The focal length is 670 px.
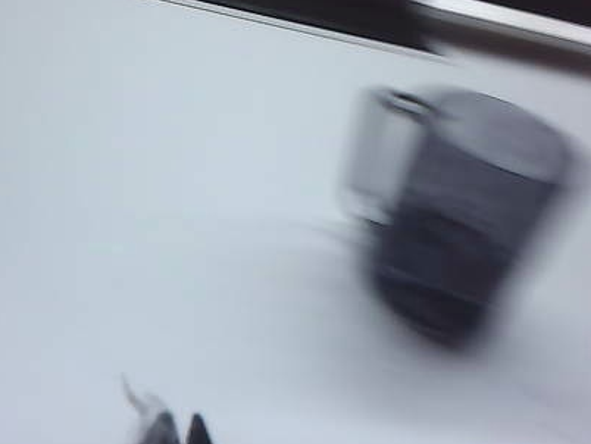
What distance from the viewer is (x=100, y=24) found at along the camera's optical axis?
501mm

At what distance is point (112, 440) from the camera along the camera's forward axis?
0.24 meters

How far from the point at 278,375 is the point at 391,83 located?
346mm

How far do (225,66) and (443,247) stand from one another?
0.27 m

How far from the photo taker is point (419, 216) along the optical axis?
1.008ft

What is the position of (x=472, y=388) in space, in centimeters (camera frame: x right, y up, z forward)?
(7.9, -7.5, 31.7)

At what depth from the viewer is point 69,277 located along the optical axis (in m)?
0.29

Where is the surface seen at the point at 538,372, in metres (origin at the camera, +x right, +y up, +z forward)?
(0.116, -0.072, 0.339)

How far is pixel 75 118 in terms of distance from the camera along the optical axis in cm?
39.2

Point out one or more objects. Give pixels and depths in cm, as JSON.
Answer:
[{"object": "blurred cup", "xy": [462, 209], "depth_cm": 29.2}]

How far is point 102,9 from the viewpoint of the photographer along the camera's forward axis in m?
0.52

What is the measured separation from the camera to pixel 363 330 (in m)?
0.32

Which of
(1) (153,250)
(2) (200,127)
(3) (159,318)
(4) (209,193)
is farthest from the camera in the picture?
(2) (200,127)

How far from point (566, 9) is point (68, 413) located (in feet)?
2.38

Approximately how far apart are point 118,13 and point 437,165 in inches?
13.49

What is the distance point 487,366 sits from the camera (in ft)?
1.08

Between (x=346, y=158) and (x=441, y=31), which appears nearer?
(x=346, y=158)

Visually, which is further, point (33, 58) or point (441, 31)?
point (441, 31)
